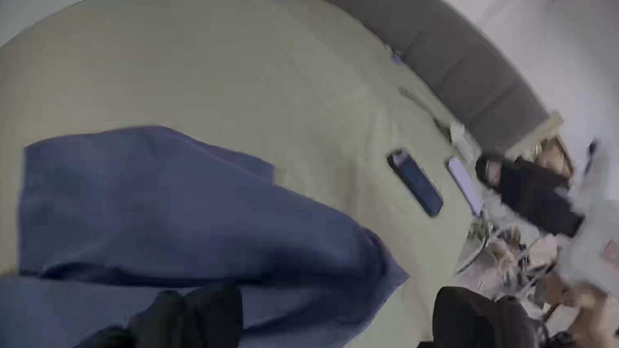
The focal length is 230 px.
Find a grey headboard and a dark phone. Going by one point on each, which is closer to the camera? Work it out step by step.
Grey headboard: at (465, 70), depth ≈ 61.0 cm
Dark phone: at (400, 159), depth ≈ 43.2 cm
Comparison: 43.2 < 61.0
Answer: dark phone
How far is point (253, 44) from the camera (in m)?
0.386
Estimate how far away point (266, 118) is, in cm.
31.3
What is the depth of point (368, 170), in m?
0.376
